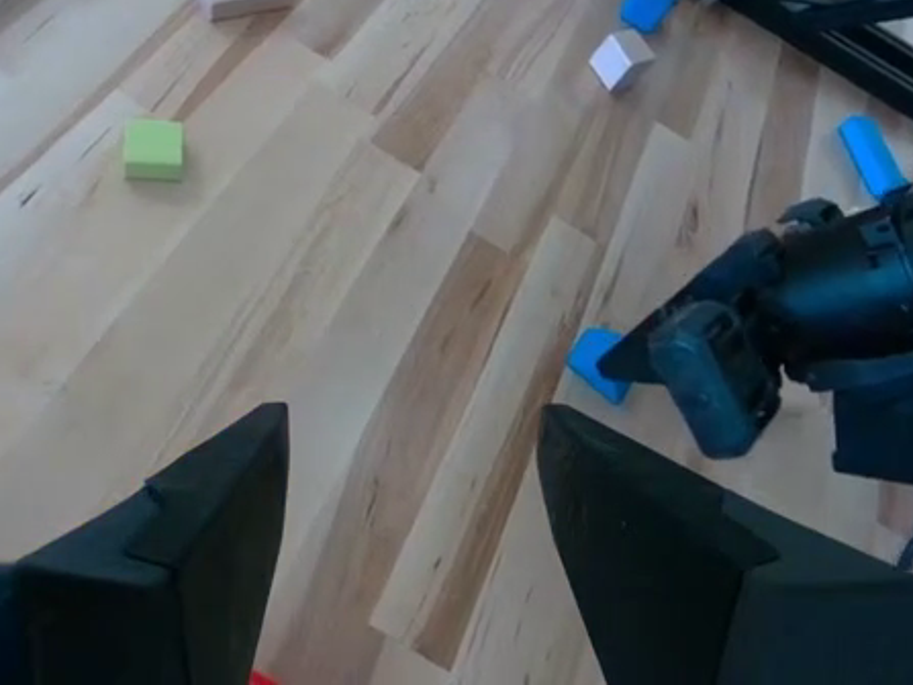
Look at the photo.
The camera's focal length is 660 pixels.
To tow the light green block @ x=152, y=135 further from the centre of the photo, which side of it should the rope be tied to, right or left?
left
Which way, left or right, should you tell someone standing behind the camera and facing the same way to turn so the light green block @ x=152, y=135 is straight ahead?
left
